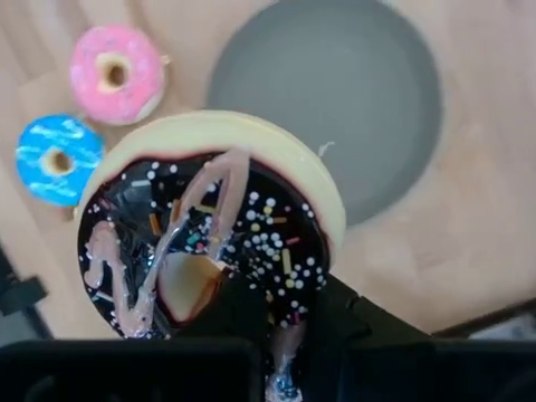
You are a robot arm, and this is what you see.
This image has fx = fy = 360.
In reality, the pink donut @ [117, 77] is eight centimetres wide.
